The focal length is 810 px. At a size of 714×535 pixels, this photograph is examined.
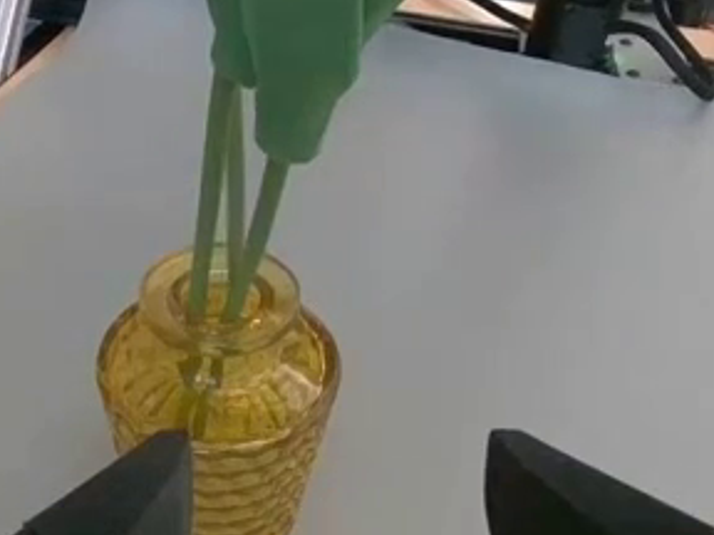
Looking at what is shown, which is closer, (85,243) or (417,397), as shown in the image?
(417,397)

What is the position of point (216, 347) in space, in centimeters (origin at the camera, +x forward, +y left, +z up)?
(21.0, 3.8, -2.1)

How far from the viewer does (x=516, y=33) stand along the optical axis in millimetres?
627

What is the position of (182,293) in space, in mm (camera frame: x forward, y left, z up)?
(221, 49, -7)

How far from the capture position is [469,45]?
0.623 meters

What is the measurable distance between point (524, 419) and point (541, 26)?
35.3 cm

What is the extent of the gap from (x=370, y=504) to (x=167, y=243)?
17.4 centimetres

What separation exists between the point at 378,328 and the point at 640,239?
0.169m

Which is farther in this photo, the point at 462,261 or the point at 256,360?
the point at 462,261

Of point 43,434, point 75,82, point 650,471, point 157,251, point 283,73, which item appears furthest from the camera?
point 75,82

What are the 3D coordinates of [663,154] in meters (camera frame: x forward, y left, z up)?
(0.525, -0.187, 0.069)

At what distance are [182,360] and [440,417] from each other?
0.144m

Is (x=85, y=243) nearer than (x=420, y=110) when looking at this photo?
Yes

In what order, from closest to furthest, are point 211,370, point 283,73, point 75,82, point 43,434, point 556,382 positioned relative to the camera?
point 283,73, point 211,370, point 43,434, point 556,382, point 75,82

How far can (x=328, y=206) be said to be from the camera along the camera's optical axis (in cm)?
43.6

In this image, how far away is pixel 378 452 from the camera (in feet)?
1.015

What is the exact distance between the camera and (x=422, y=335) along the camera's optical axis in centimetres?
36.6

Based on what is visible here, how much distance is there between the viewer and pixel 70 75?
1.696 feet

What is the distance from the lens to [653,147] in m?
0.530

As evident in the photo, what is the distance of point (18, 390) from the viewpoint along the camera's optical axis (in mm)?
307

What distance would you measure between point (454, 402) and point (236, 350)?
0.488 ft

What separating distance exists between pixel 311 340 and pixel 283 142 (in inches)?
4.34

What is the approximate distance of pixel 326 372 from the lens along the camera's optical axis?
0.233m
